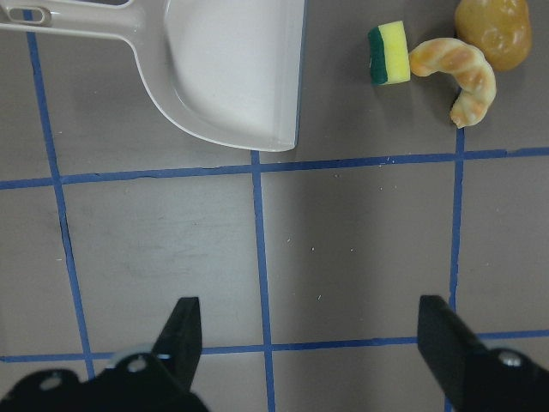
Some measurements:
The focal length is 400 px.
> Along the gripper's pointing direction, how far is the fingertip plane from the dustpan handle? (in mm)
about 241 mm
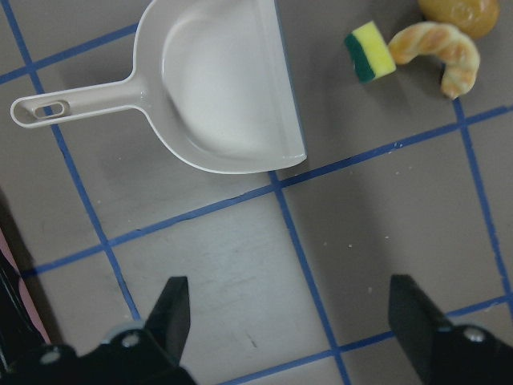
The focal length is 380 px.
> Along the gripper's pointing direction, how far is the fingertip plane from the dustpan handle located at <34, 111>? (in mm)
about 241 mm
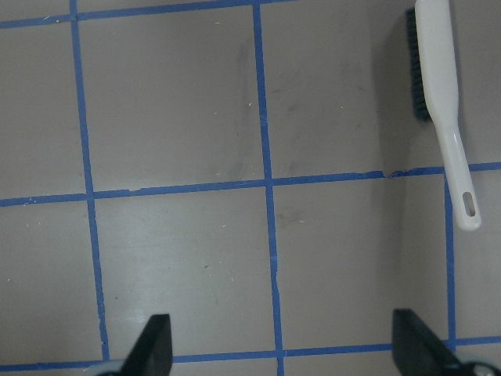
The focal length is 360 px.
> Along the gripper's pointing direction, how far is the fingertip plane from the brush handle located at <463, 197>? (in mm)
about 248 mm
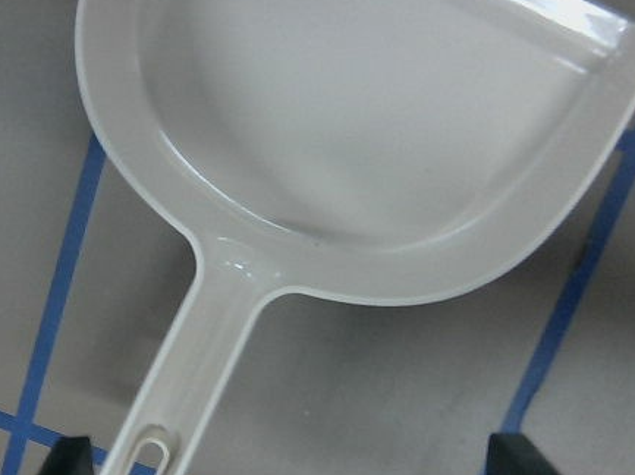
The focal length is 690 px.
> Along the gripper's pointing direction, how far is the fingertip plane from the dustpan handle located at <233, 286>? (in mm)
about 126 mm
